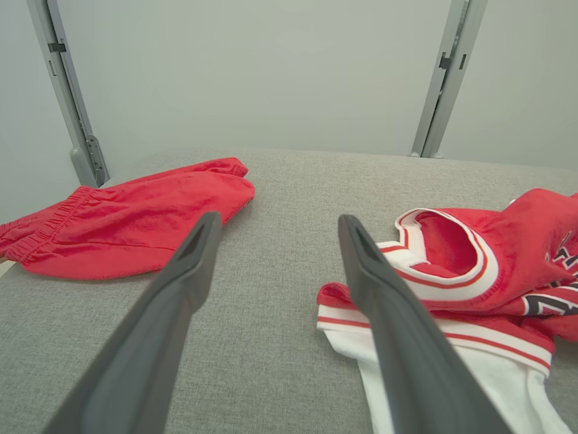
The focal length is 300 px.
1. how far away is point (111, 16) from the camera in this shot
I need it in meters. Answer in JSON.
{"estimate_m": 0.680}
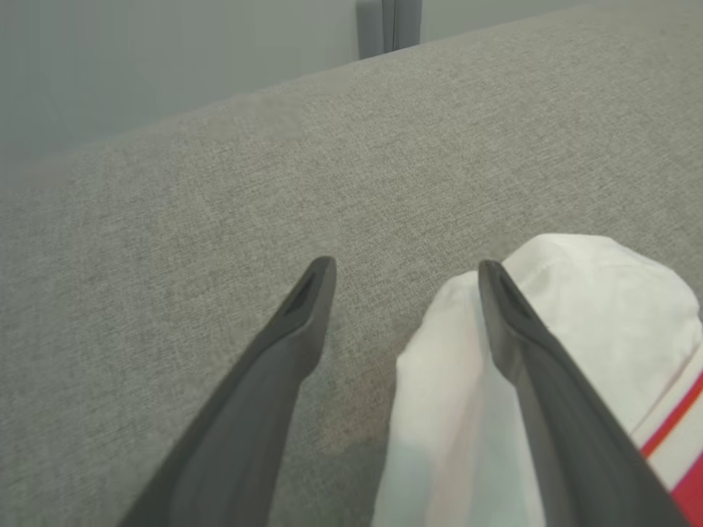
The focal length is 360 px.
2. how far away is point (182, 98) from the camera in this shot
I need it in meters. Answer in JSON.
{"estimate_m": 0.448}
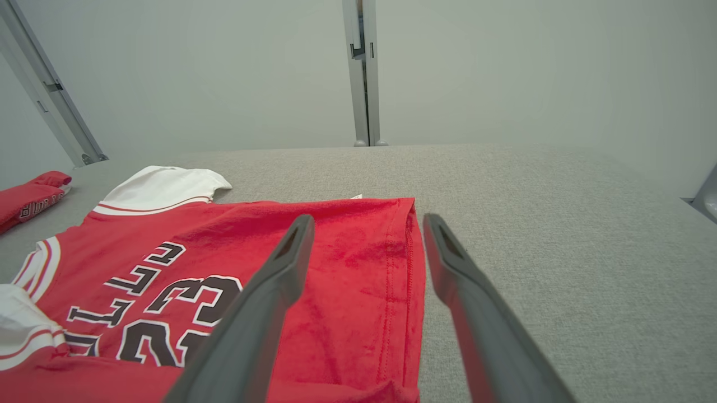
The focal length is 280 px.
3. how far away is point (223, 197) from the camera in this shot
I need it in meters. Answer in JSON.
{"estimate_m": 0.365}
